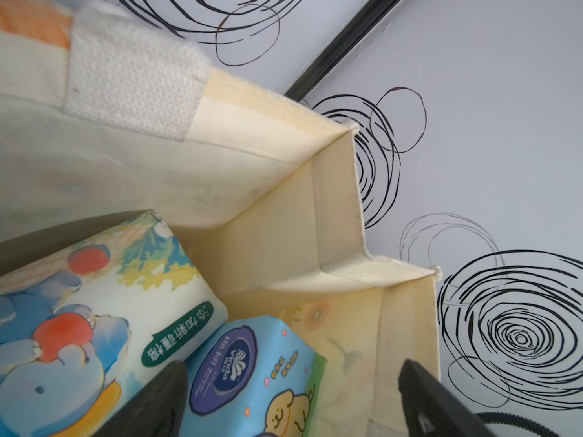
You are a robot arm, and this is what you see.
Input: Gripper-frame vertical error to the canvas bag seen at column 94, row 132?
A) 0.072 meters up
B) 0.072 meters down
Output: A)
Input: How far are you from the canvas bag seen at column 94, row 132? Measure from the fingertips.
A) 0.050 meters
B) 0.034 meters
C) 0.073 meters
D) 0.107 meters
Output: D)
